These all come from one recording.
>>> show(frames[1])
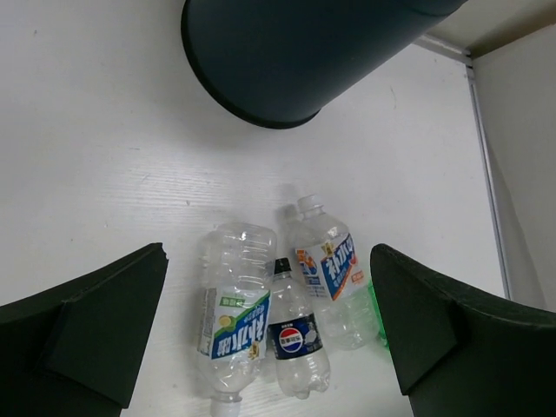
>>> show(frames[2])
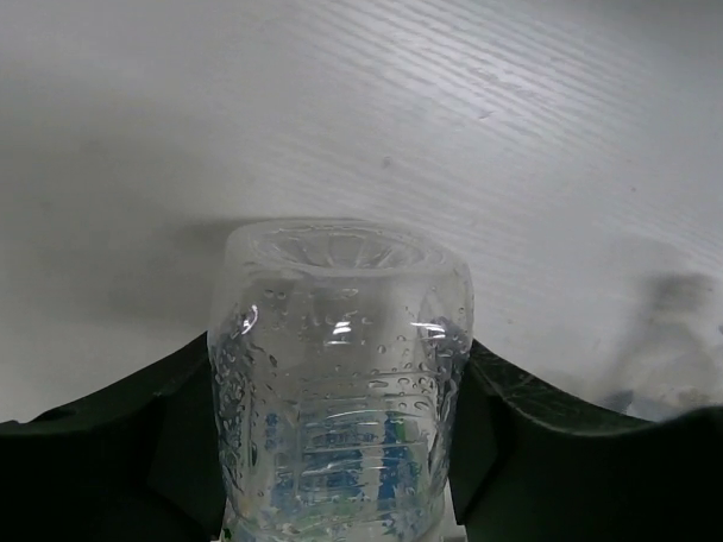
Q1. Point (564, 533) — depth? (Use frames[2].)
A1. Approx. 6.3cm

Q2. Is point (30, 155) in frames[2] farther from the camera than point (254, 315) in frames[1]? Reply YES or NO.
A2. NO

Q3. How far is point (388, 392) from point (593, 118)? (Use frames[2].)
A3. Approx. 12.4cm

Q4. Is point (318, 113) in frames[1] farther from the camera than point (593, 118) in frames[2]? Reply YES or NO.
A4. YES

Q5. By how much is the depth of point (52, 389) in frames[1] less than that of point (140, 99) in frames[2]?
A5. 5.9cm

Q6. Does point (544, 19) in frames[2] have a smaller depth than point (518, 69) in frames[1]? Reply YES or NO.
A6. YES

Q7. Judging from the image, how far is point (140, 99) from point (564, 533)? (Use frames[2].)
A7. Approx. 14.6cm

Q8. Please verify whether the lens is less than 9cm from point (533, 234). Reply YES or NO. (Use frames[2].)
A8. NO

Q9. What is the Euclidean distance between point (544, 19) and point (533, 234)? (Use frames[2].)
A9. Approx. 7.3cm

